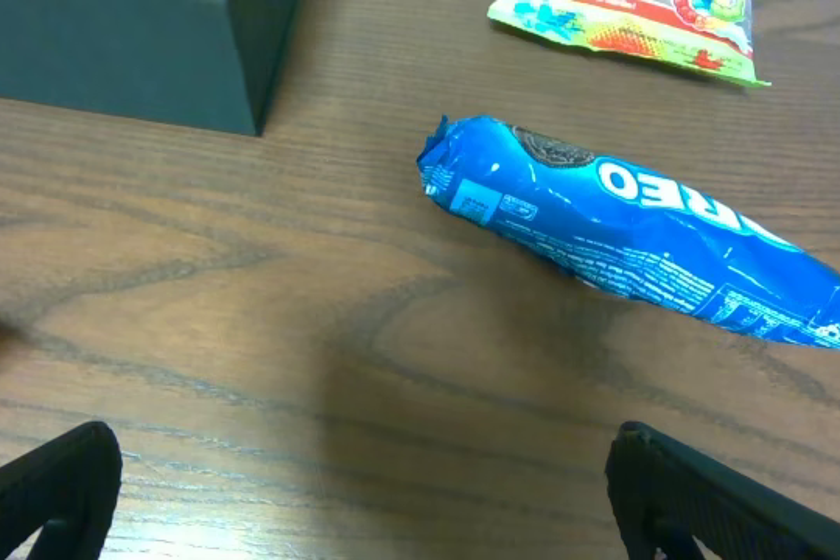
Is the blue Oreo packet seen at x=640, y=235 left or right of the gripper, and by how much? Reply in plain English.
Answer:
The sideways correction needed to align the end effector with the blue Oreo packet seen at x=640, y=235 is 106 mm right.
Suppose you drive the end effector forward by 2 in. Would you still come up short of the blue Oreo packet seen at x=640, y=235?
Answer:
Yes.
